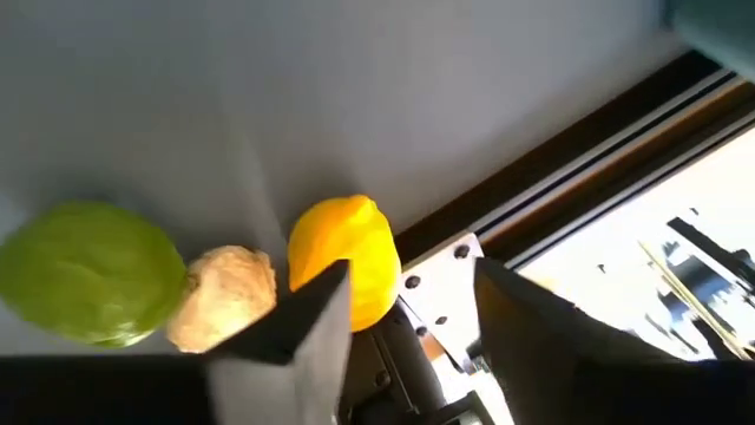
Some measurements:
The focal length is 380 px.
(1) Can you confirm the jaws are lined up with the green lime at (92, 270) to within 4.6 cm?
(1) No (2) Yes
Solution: 1
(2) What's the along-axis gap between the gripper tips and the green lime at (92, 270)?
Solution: 0.8 cm
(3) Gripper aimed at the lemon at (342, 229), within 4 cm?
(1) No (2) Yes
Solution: 2
